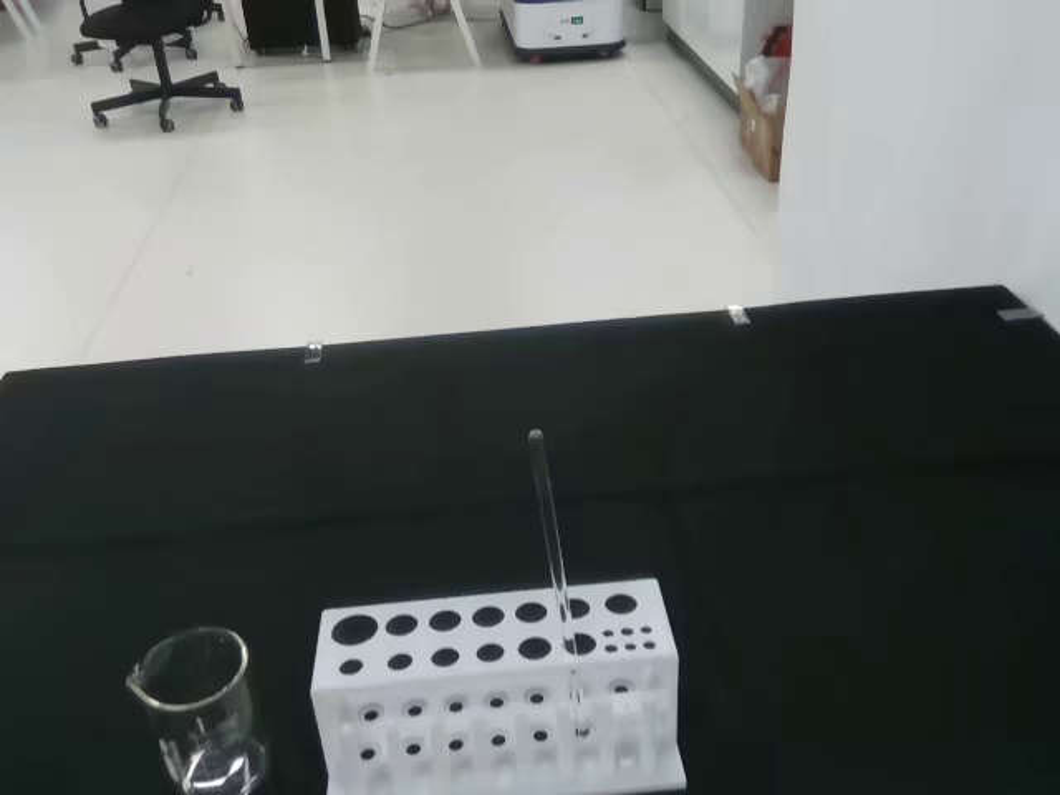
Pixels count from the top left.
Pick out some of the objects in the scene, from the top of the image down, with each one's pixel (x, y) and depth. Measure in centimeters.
- cardboard box: [761, 133]; 339.9 cm
- glass stirring rod: [535, 438]; 56.3 cm
- glass beaker: [192, 688]; 66.1 cm
- white robot base: [461, 694]; 63.4 cm

